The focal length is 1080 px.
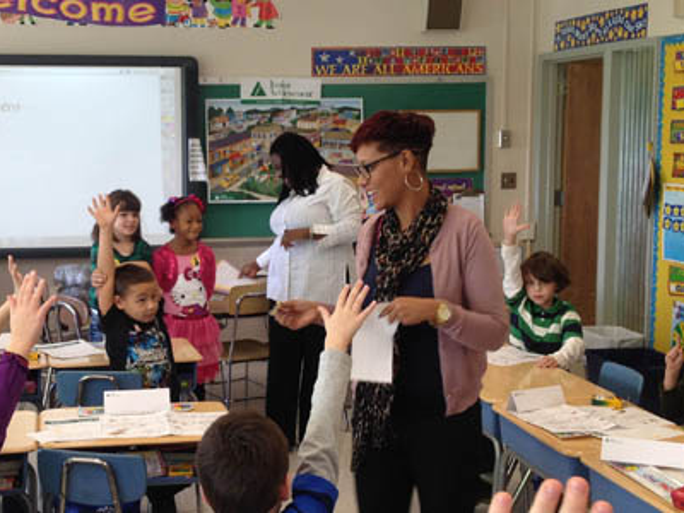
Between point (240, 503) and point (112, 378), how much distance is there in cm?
207

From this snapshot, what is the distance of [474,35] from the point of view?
748 cm

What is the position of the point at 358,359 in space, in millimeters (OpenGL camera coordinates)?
(35, -228, -2384)

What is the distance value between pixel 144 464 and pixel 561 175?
5.01 meters

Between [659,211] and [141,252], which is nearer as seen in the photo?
[141,252]

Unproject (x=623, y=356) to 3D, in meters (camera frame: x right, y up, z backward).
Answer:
(1.54, -0.55, -6.07)

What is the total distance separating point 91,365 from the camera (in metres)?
4.32

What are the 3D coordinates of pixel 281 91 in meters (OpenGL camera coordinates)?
(-0.40, 1.09, -7.10)

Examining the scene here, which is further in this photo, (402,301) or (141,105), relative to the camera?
(141,105)

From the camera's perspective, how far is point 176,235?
5.29 meters

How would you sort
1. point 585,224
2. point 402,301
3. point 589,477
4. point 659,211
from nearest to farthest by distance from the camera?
1. point 402,301
2. point 589,477
3. point 659,211
4. point 585,224

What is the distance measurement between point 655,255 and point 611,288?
490mm

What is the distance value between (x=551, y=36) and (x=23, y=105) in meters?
3.51

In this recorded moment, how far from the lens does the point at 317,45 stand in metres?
7.17

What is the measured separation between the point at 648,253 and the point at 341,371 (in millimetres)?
4726

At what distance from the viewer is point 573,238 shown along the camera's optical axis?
24.5 ft

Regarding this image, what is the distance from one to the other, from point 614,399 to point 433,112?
13.4 ft

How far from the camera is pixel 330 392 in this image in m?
2.06

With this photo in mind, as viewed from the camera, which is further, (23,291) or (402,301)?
(402,301)

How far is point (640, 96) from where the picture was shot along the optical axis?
21.4ft

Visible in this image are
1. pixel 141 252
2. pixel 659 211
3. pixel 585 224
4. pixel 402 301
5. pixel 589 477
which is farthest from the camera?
pixel 585 224

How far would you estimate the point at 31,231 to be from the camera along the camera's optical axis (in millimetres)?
6771

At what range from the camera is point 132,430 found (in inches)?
129
